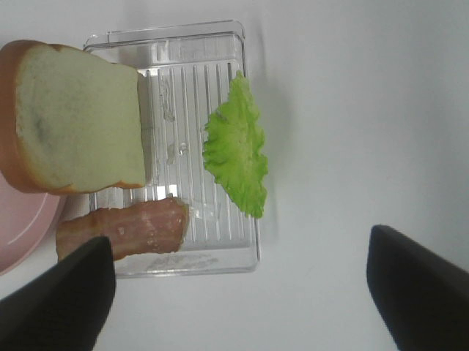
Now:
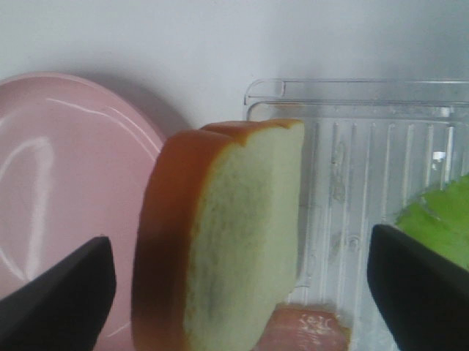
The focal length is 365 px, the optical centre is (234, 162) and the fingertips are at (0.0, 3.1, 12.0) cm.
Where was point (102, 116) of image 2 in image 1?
out of view
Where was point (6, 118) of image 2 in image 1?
out of view
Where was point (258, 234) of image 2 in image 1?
[85, 116]
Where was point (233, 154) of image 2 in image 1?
[48, 52]
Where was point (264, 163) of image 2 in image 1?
[83, 71]
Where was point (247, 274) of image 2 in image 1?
[75, 135]
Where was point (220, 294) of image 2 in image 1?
[48, 131]
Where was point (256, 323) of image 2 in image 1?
[91, 175]
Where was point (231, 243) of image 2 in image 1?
[55, 106]
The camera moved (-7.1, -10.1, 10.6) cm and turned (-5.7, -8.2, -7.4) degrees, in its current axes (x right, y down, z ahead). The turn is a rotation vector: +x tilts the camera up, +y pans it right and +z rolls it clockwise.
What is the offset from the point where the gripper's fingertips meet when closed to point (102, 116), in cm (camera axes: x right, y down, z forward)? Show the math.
In image 1: out of view, so can't triangulate
Depth by eye ≈ 25.6 cm
Right of the camera = (x - centre x) · depth / focal length = (102 - 234) · 25.6 / 365 = -9.3 cm
Down from the camera = (y - centre y) · depth / focal length = (116 - 162) · 25.6 / 365 = -3.2 cm
From the fingertips = (right, down, depth) - fingertips = (-9.3, -3.2, 25.6) - (0.0, 3.1, 12.0) = (-9.3, -6.3, 13.6) cm
Would the fingertips close on that exact spot? no
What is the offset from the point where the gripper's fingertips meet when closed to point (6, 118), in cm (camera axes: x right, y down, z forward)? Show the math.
In image 1: out of view, so can't triangulate
Depth by eye ≈ 26.8 cm
Right of the camera ≈ -16.5 cm
Down from the camera ≈ -3.2 cm
From the fingertips = (right, down, depth) - fingertips = (-16.5, -3.2, 26.8) - (0.0, 3.1, 12.0) = (-16.5, -6.3, 14.8) cm
Would the fingertips close on that exact spot? no
